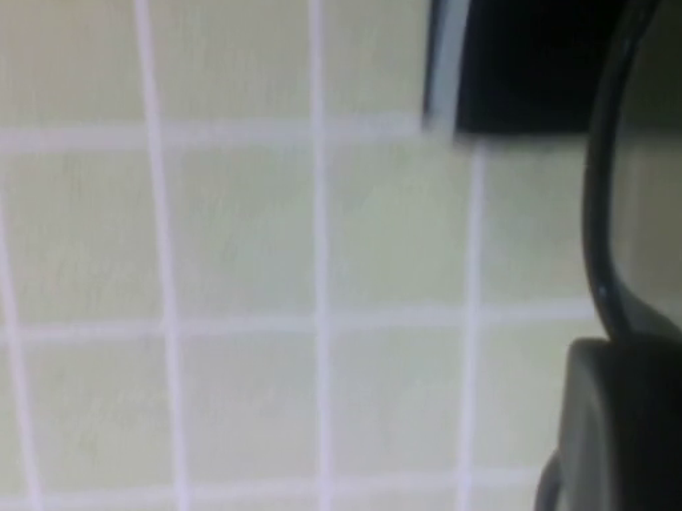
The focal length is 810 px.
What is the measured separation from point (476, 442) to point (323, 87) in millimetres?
112

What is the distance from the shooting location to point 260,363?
23.0cm

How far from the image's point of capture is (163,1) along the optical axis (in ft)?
0.656

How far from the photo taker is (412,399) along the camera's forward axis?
0.765 feet

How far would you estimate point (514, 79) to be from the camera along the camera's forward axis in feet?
0.642

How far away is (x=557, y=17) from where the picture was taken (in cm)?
18.9

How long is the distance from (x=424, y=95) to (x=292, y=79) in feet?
0.111

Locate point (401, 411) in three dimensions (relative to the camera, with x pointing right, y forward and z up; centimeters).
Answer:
(1.8, 23.5, -4.6)

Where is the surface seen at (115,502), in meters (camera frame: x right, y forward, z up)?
(-0.067, 0.242, -0.073)

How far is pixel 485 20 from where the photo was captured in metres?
0.191

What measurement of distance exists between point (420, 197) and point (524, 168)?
0.028m

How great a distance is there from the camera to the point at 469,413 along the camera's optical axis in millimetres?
234

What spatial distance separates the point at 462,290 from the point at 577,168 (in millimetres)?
45

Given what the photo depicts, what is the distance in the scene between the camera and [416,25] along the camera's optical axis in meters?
0.202

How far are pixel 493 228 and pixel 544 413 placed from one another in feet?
0.194

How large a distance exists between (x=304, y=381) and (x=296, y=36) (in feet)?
0.314

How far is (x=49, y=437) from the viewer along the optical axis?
0.775ft

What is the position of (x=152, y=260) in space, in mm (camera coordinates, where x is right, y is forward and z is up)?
(-51, 221, -1)
